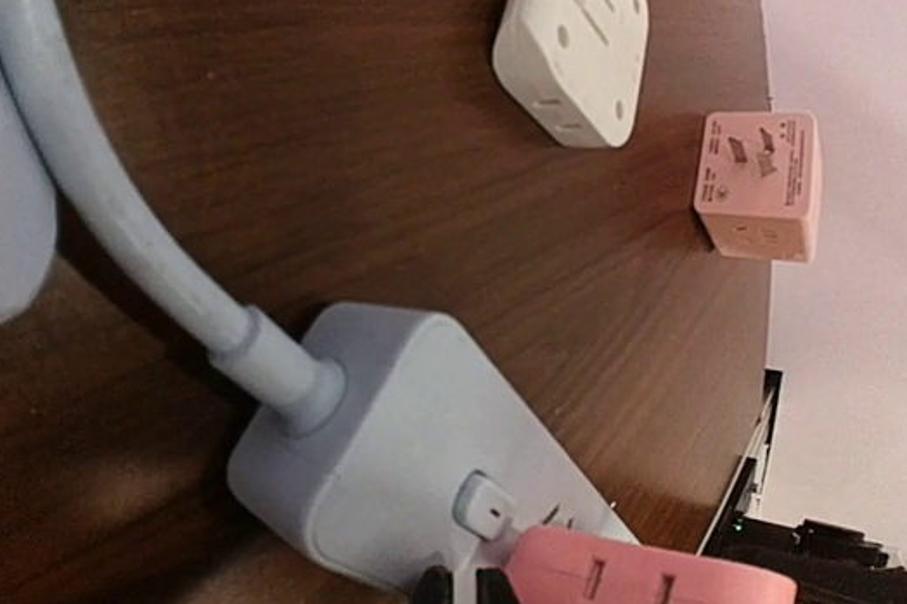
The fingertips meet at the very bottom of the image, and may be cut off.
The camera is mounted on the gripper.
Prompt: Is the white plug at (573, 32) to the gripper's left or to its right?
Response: The white plug at (573, 32)? right.

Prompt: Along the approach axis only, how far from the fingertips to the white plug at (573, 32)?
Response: Something like 8.7 cm.

